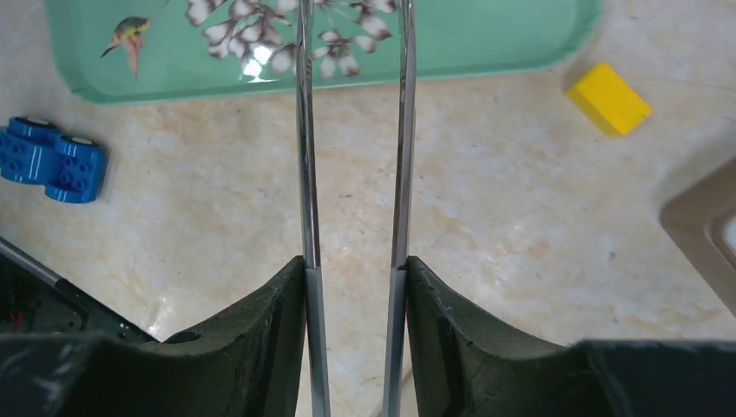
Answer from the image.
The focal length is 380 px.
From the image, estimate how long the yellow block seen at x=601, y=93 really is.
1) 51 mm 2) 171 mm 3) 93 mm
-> 1) 51 mm
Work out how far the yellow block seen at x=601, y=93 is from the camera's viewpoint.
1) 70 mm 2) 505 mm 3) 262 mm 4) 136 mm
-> 3) 262 mm
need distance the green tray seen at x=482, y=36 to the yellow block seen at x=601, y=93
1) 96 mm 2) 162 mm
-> 1) 96 mm
